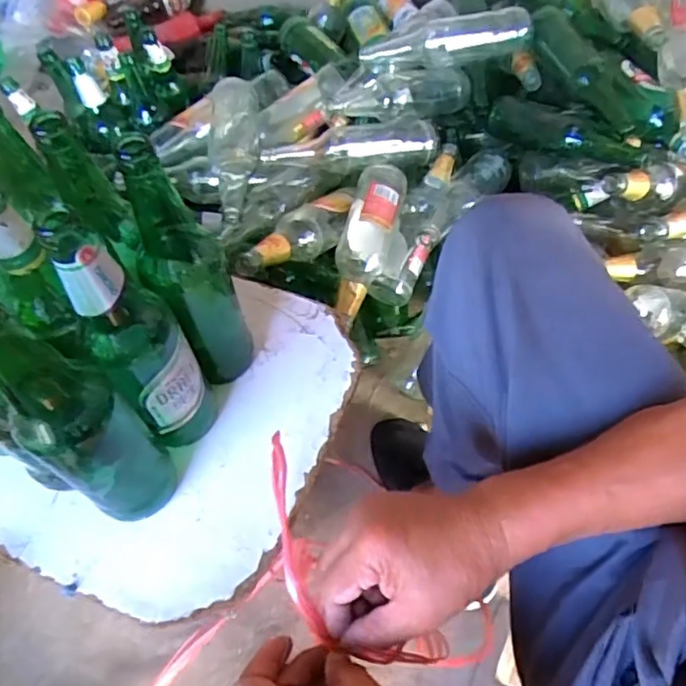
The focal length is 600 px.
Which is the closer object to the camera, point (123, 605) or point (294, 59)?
point (123, 605)

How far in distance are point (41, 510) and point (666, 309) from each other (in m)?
0.688

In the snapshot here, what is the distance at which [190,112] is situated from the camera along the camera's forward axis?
3.069ft

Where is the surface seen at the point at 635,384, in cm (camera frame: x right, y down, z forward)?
(20.6, 2.9, 41.2)

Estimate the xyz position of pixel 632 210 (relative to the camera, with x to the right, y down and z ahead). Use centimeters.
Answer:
(40.7, -18.5, 80.5)

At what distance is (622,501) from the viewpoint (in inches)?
14.31

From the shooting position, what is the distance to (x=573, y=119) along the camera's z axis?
80.6cm

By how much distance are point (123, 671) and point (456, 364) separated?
543 mm

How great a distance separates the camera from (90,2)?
1.137 metres

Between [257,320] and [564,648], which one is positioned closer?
[564,648]

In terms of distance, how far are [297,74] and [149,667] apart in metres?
0.885

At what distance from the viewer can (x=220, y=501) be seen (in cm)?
53.5

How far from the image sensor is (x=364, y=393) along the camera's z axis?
0.890 m

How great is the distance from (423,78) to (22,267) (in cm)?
63.7

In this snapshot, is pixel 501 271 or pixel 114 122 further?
pixel 114 122

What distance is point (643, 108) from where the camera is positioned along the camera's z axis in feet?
2.850

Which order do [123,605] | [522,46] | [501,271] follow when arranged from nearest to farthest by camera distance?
[501,271] < [123,605] < [522,46]

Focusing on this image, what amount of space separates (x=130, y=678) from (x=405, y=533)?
512mm

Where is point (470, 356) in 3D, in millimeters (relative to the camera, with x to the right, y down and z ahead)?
(100, 10, 466)

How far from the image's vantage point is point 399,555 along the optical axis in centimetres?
36.1

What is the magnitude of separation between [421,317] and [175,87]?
578mm

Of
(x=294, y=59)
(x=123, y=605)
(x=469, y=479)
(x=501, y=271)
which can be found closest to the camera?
(x=501, y=271)

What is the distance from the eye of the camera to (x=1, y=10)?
3.827 ft
